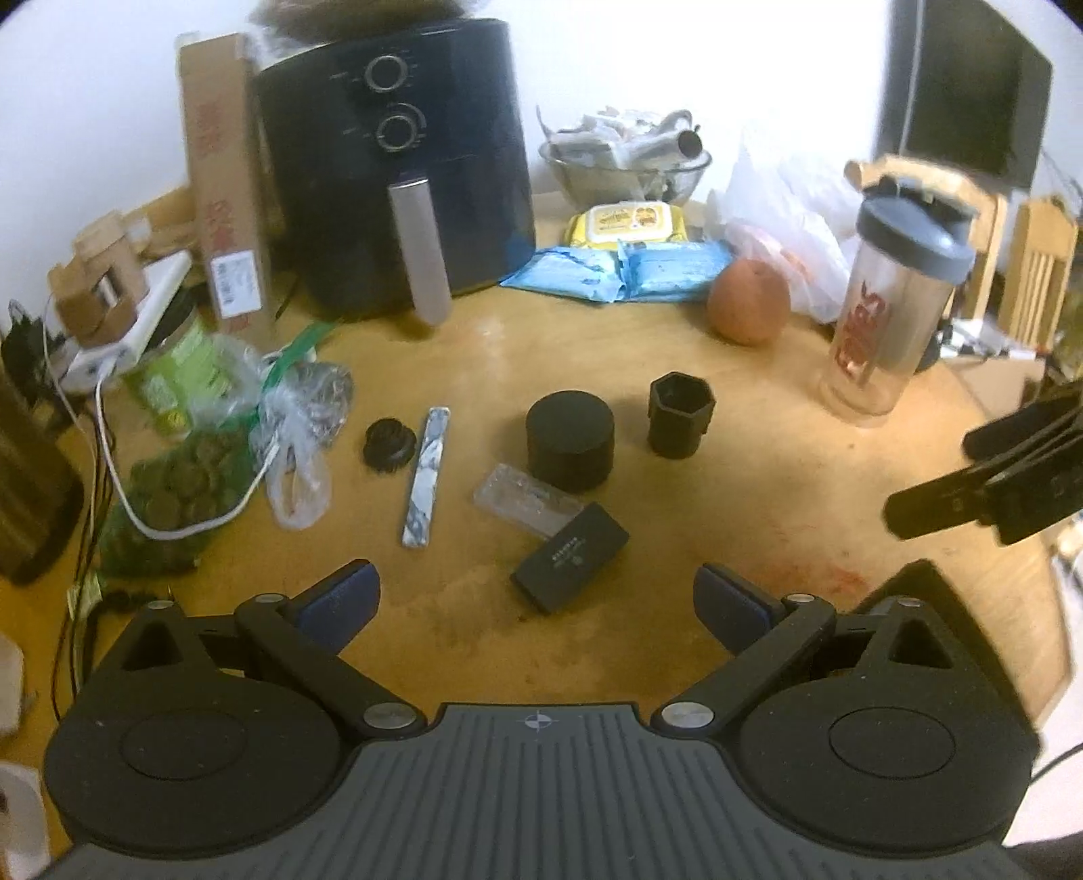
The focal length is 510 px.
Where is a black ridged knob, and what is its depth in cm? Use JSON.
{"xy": [389, 443], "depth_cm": 35.0}
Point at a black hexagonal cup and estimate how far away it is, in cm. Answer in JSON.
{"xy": [681, 415], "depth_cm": 31.2}
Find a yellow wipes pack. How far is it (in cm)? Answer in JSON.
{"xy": [632, 223], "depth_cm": 51.9}
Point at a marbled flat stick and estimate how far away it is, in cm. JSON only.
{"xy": [426, 486], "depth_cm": 33.5}
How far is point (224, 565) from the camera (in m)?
0.307
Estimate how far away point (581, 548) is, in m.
0.285
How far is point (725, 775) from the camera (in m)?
0.047
